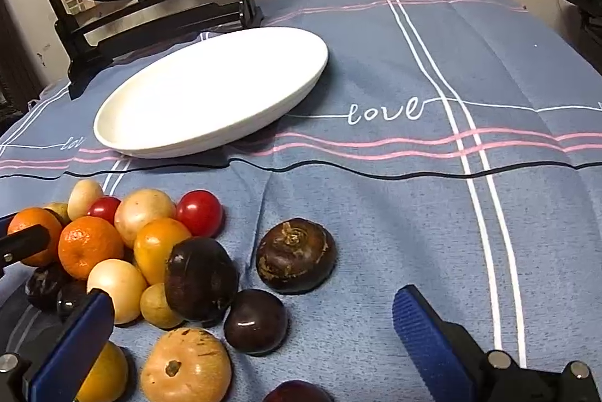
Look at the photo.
If the tan round fruit seen at (x=186, y=373) were pushed a little toward the left edge of the frame, would it get farther from the centre?
yes
Which side of the photo is the tan round fruit seen at (x=186, y=373) on, right or left?
left
